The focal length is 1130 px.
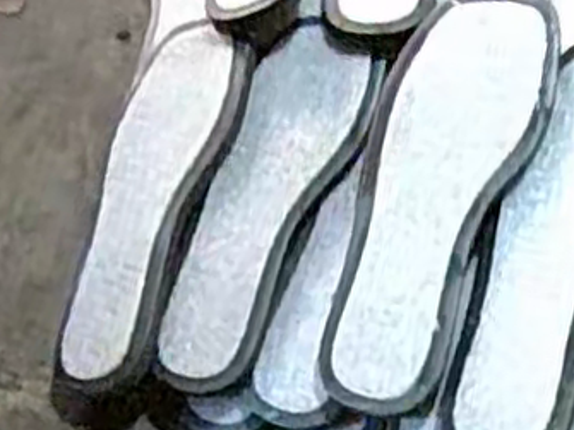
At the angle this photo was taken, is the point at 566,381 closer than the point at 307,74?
Yes

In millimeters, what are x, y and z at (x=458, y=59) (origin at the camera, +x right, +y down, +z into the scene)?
(93, -85, 612)

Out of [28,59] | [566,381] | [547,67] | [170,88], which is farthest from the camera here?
[28,59]

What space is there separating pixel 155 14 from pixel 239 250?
0.756 feet

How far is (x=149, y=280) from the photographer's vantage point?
61.2cm

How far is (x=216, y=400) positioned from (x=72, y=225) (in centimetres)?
16.8

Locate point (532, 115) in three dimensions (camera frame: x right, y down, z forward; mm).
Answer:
(129, -52, 588)

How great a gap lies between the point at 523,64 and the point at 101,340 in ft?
0.880

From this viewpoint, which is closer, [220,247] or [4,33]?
[220,247]

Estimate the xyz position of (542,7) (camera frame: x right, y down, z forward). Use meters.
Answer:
(0.141, -0.115, 0.620)

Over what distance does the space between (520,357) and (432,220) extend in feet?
0.270

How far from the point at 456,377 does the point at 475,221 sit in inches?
3.14

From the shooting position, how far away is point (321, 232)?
0.614 metres

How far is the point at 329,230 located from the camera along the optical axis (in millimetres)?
614

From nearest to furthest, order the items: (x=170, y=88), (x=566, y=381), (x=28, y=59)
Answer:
(x=566, y=381) → (x=170, y=88) → (x=28, y=59)

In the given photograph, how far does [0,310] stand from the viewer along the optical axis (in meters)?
0.668

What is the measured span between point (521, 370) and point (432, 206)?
95mm

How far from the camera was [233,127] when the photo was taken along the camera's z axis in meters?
0.645

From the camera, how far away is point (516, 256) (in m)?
0.577

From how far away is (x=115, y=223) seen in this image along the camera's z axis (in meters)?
0.640

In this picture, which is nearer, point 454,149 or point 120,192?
point 454,149

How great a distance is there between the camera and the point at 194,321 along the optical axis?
0.599 m

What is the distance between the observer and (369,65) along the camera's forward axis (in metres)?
0.637
